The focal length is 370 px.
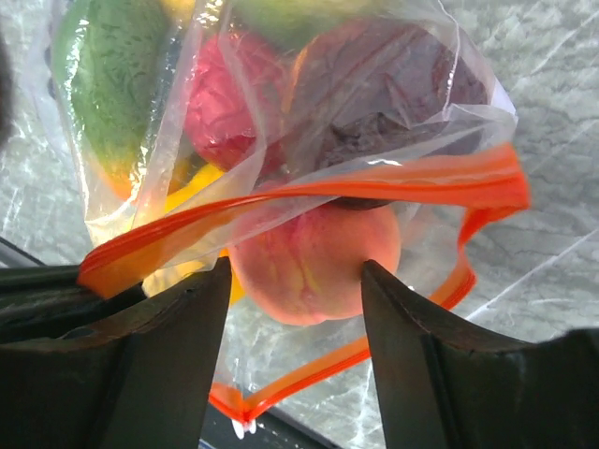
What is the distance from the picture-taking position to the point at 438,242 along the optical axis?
0.652ft

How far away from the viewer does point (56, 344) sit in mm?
66

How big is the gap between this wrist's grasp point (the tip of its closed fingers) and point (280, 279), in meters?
0.007

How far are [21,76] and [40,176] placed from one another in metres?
0.079

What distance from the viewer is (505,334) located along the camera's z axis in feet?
0.655

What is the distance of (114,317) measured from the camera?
0.088 metres

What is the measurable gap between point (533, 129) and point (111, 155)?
0.194 meters

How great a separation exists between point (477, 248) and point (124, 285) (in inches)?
6.58

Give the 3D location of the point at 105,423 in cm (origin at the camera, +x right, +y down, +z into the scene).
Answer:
(-3.6, 3.5, 6.4)

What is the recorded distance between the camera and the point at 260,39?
6.01 inches

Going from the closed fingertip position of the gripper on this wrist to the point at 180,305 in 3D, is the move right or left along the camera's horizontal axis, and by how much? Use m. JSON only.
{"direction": "left", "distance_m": 0.028}

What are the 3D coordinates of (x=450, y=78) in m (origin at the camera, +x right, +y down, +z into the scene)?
(0.057, -0.057, 0.143)

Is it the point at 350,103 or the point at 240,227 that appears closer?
the point at 240,227

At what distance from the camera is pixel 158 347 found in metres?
0.081

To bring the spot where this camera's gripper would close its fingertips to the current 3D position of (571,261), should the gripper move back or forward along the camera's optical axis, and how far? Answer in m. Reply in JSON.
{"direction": "forward", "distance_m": 0.028}

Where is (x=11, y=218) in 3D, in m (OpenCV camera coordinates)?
(-0.278, -0.004, 0.342)

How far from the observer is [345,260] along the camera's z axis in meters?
0.145

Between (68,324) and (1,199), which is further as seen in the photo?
(1,199)

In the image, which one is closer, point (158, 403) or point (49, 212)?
point (158, 403)

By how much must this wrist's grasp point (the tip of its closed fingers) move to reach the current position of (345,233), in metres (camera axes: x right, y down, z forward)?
(0.021, -0.014, -0.005)

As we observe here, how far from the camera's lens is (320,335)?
0.247 meters

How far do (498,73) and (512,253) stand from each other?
8.8 centimetres

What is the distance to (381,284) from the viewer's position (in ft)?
0.373

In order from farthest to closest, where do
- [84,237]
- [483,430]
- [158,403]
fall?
1. [84,237]
2. [158,403]
3. [483,430]

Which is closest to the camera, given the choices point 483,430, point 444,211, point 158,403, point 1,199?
point 483,430

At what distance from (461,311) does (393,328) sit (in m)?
0.130
